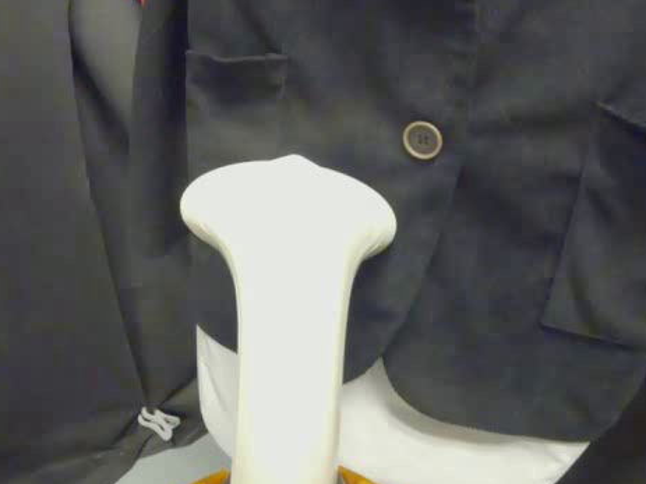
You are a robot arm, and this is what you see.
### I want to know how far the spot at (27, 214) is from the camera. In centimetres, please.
Around 75.9 cm

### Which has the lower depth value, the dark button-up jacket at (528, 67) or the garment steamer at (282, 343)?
The garment steamer

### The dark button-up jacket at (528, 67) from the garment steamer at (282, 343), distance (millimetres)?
Around 193 mm

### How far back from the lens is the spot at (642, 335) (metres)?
Around 0.192 m

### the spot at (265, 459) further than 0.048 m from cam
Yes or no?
Yes

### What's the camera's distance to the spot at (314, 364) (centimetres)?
Around 12.6 cm

